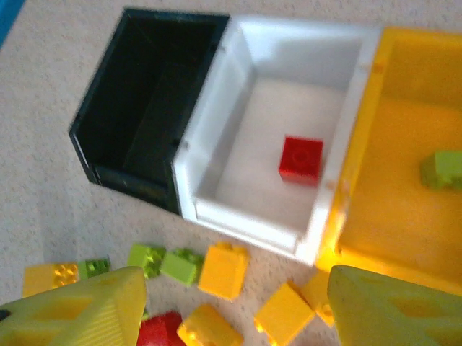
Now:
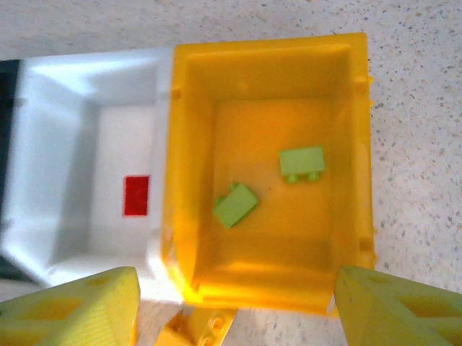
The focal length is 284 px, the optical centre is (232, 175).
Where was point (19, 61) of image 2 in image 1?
[229, 16]
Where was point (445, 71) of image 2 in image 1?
out of view
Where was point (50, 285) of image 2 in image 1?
[189, 214]
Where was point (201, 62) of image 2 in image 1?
[405, 45]
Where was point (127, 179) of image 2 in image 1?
[286, 139]
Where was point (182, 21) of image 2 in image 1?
[355, 18]
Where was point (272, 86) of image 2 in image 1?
[452, 87]
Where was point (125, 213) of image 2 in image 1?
[280, 168]
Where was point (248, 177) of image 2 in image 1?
[394, 170]
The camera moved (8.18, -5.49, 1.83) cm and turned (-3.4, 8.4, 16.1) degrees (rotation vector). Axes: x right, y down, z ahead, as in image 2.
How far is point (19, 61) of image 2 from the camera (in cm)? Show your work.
In image 1: (229, 16)
Lens distortion: small
Corrected for the turn = (229, 16) rotated by (3.4, -8.4, -16.1) degrees = (137, 3)
Disparity in x = 137 - 19 = 118 px
Pixels from centre = 137 - 232 = -95 px
Depth = (focal length * move right - pixels from centre * move ahead) / disparity = (284 * 8.18 - (-95) * 1.83) / 118 = (2323.12 - (-173.85)) / 118 = 2496.97 / 118 = 21.2 cm
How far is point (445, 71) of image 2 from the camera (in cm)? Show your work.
In image 1: out of view, so can't triangulate
Depth ≈ 22.4 cm
